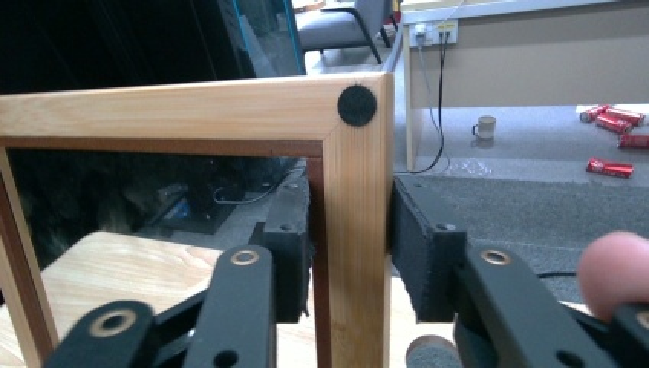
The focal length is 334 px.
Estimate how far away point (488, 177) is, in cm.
150.9
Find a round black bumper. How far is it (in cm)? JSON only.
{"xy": [356, 106], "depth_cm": 8.3}
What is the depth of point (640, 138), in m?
1.498
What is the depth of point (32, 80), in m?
1.034
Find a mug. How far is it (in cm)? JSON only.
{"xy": [484, 128], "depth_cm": 172.8}
